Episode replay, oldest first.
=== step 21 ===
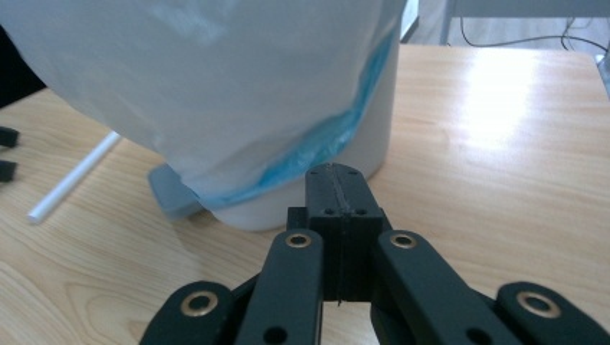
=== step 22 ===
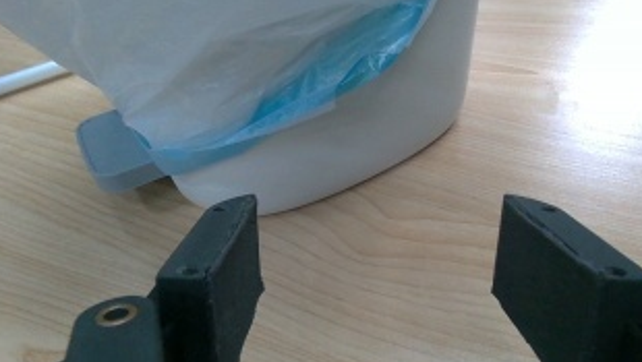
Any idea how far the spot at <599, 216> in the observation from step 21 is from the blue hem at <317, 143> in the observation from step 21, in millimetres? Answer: It comes to 205 mm.
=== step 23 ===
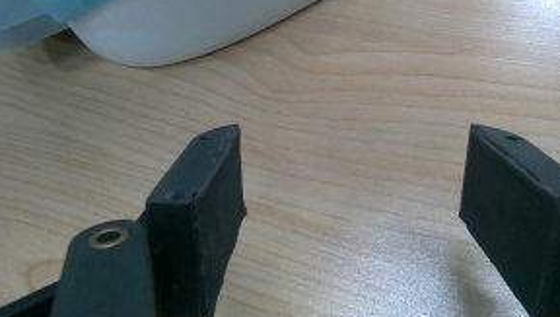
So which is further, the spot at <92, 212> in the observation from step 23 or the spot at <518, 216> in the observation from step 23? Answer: My answer is the spot at <92, 212> in the observation from step 23.
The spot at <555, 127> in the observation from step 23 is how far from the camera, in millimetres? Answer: Looks like 133 mm.
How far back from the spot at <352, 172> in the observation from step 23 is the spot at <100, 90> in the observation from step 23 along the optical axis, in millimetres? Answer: Roughly 54 mm.
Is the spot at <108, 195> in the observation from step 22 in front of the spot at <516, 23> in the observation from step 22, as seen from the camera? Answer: Yes
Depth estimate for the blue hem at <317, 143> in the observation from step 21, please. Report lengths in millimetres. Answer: It's roughly 192 mm from the lens.
